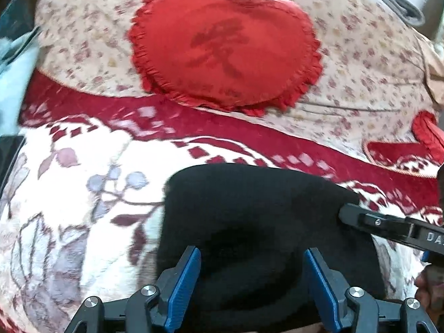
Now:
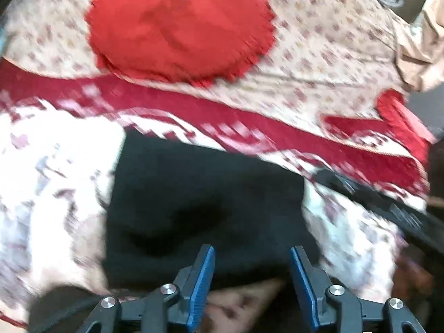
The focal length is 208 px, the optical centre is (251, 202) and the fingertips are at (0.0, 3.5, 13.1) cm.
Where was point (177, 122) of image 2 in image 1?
[246, 150]
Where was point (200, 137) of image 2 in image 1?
[269, 165]
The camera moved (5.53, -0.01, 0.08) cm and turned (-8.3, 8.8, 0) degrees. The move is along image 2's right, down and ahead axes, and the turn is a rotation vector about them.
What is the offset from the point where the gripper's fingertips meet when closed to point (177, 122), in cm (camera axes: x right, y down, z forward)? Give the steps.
Match in image 1: (246, 150)
Lens distortion: too large to triangulate
Estimated depth ≈ 27.1 cm
Right of the camera ≈ -10.8 cm
Down from the camera ≈ -11.5 cm
Offset = (right, down, depth) − fingertips = (-10.8, -11.5, 27.1) − (0.0, 3.5, 13.1) = (-10.8, -15.0, 14.0) cm
Between the fingers? no
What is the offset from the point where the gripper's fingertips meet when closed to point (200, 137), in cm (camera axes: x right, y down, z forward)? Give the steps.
Match in image 1: (269, 165)
Lens distortion: too large to triangulate
Estimated depth ≈ 27.9 cm
Right of the camera ≈ -7.3 cm
Down from the camera ≈ -9.3 cm
Offset = (right, down, depth) − fingertips = (-7.3, -9.3, 27.9) − (0.0, 3.5, 13.1) = (-7.3, -12.8, 14.8) cm
Between the fingers? no
